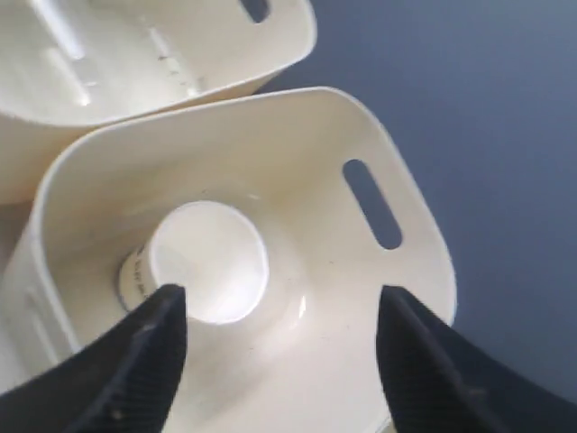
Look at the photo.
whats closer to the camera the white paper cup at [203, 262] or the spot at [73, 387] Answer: That would be the spot at [73, 387].
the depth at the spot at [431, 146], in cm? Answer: Approximately 45.2 cm.
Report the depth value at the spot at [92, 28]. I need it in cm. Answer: Roughly 36.8 cm.
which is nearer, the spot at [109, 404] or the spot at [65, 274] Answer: The spot at [109, 404].
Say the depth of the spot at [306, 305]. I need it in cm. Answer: Roughly 38.8 cm.
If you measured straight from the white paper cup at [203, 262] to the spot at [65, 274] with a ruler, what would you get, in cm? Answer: Estimated: 10.5 cm.
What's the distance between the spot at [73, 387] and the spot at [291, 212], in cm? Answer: Estimated: 33.0 cm.
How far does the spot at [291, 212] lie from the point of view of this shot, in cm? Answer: I'd estimate 39.7 cm.
